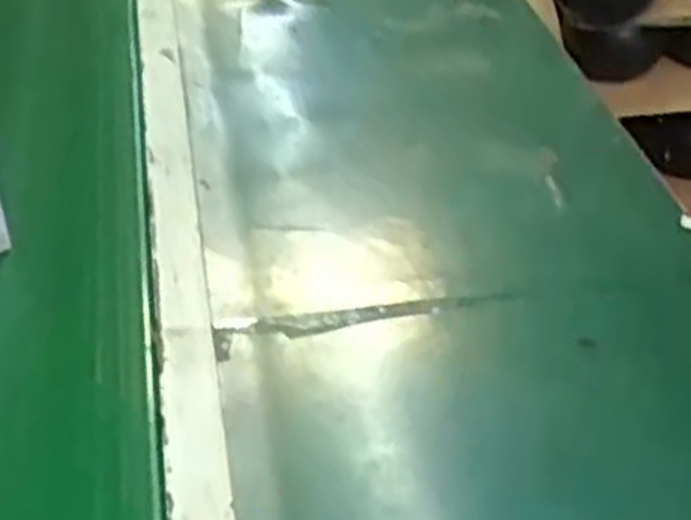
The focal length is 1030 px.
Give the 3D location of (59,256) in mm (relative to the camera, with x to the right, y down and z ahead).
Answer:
(-218, -3, 790)

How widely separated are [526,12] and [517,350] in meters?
0.49

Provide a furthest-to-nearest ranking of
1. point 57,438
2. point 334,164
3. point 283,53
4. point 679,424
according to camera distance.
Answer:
point 283,53 > point 334,164 > point 679,424 > point 57,438

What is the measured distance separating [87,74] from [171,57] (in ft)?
0.27

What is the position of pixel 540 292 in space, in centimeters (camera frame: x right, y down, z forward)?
(14.5, 2.4, 76.3)

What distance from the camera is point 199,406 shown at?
66.1 cm

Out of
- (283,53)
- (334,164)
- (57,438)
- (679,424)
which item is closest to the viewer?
(57,438)

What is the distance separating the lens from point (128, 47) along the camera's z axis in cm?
103.4

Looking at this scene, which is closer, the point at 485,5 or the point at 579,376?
the point at 579,376

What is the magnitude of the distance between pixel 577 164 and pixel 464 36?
0.20 metres

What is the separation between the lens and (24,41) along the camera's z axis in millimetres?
1068

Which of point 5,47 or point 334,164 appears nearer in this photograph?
point 334,164

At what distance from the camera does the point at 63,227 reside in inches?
32.07

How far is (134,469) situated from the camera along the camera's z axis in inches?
24.52

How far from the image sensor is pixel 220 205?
31.60 inches

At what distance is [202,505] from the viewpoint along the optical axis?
592 millimetres

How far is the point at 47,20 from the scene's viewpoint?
1.11 metres

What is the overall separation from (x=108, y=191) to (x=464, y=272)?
0.31 meters

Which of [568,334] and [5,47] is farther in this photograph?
[5,47]

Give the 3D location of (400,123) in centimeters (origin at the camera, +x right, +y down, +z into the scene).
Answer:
(5.2, -12.7, 96.9)

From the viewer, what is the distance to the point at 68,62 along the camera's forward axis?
3.374 ft

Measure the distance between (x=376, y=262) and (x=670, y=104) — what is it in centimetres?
73.7

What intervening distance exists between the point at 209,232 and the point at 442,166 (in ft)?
0.94
